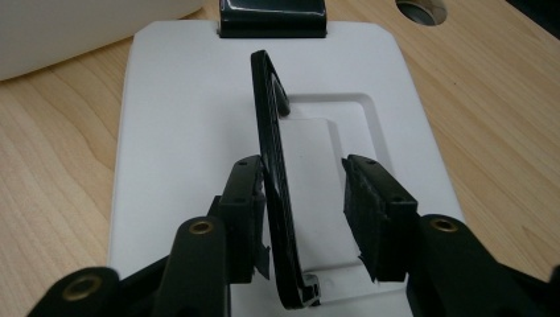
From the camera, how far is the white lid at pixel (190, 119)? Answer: 15.3 cm
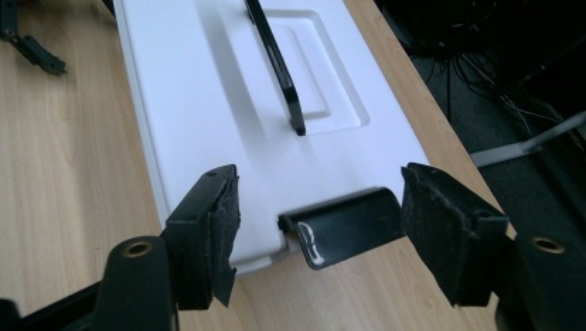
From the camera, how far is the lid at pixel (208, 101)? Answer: 18.4 cm
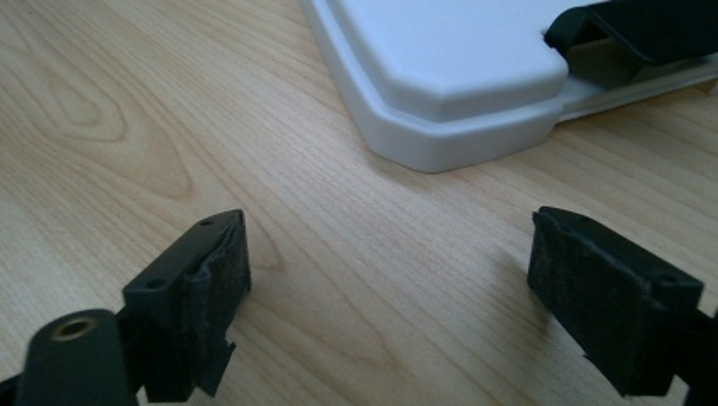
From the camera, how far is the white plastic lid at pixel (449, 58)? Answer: 10.6 cm
